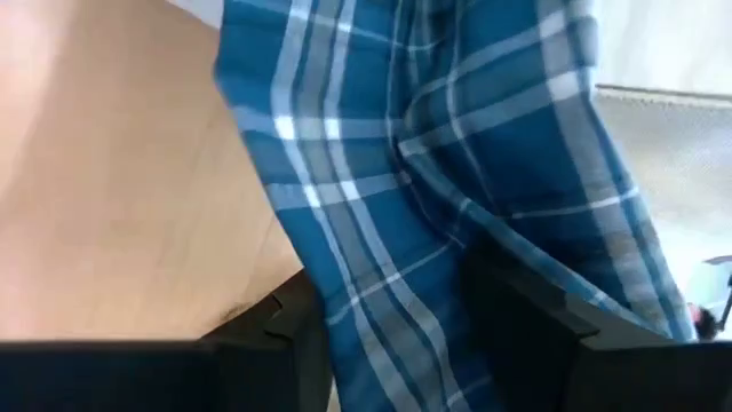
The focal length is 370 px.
fingertips to the trailing plaid strip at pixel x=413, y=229 ... 0.1 inches right, then 0.6 inches up, then 0.1 inches back
